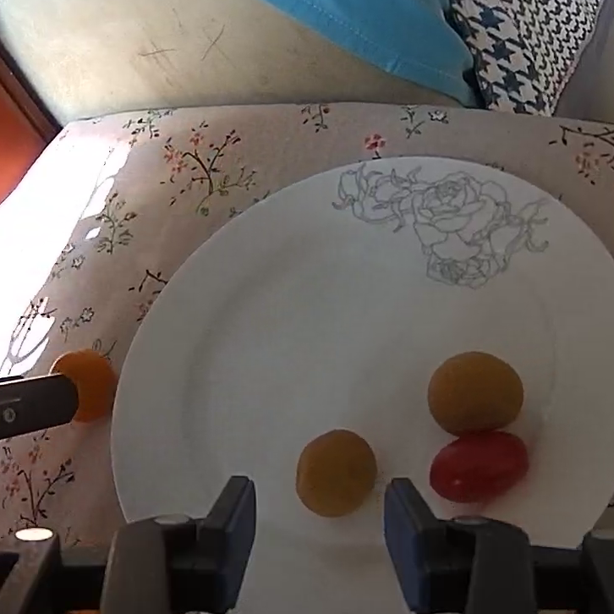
(1) Is the red tomato located at (474, 468) neither right of the centre nor in the exact middle of the photo?
Solution: no
(2) To blur out the red tomato located at (474, 468) for privacy, which half of the image can stay sharp, left or right?
Solution: left
